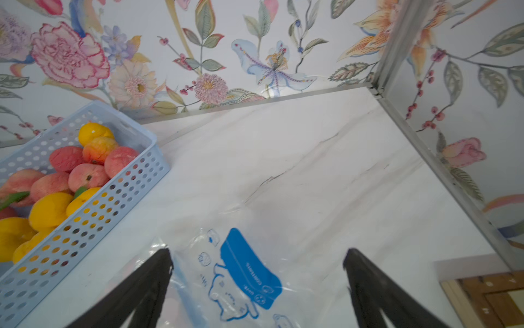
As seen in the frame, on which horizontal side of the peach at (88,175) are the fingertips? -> right
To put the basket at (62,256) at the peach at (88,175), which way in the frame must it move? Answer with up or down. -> up
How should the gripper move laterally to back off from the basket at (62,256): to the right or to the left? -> right
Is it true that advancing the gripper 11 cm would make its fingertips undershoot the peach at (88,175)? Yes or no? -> yes
